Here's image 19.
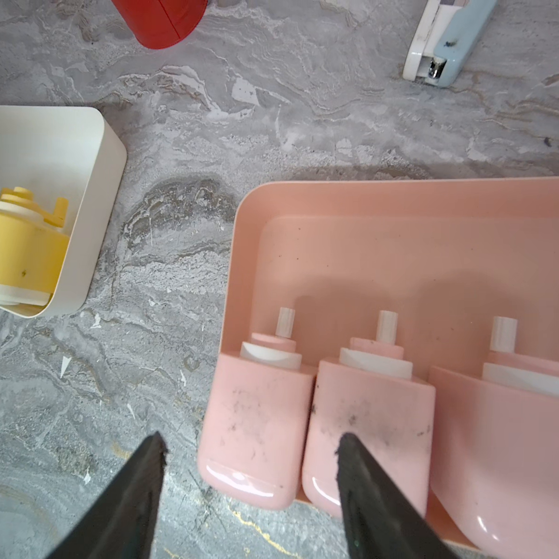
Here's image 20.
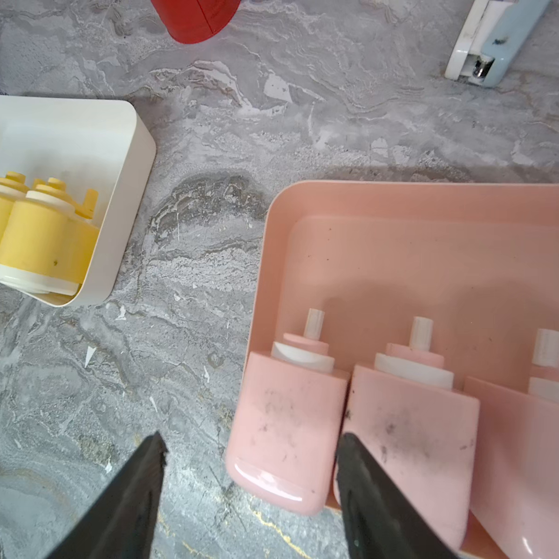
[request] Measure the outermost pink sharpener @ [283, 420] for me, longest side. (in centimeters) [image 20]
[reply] about 10.8 cm
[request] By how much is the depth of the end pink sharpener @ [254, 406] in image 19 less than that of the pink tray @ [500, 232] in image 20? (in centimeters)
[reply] 5.2 cm
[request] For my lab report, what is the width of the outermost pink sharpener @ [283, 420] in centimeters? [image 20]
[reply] about 5.2 cm
